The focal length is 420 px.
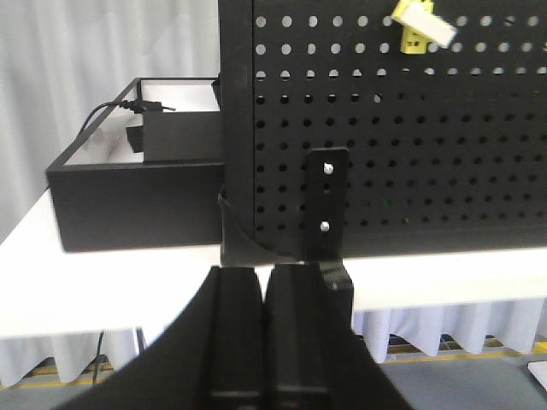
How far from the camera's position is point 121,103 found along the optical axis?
1.633 feet

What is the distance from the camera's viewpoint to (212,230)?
34.7cm

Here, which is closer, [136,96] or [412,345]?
[136,96]

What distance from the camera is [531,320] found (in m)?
1.313

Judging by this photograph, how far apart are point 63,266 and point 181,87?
418 mm

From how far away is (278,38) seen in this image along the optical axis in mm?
261

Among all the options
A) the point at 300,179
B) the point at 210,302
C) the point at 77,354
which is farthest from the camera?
the point at 77,354

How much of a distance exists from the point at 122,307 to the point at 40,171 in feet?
2.801

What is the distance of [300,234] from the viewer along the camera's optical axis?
12.60 inches

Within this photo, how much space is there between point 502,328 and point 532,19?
1.371m

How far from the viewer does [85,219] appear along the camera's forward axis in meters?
0.330

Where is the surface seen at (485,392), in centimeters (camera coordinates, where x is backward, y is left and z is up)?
(-124.2, -64.7, -60.0)

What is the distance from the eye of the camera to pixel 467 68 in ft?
0.921

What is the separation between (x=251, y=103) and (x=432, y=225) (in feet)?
0.563

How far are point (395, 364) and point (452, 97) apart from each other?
1246mm

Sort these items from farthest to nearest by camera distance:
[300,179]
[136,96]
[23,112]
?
[23,112] → [136,96] → [300,179]

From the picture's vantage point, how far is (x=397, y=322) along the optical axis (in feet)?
4.373

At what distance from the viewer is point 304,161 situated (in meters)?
0.296

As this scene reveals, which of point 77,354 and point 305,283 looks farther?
point 77,354

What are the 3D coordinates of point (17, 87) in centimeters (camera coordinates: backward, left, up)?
(-94.1, 54.6, 22.2)

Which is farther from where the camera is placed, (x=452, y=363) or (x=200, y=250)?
(x=452, y=363)

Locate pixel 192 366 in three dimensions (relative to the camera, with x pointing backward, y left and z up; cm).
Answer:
(-6.9, 1.2, -2.9)

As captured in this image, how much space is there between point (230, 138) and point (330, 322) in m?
0.209
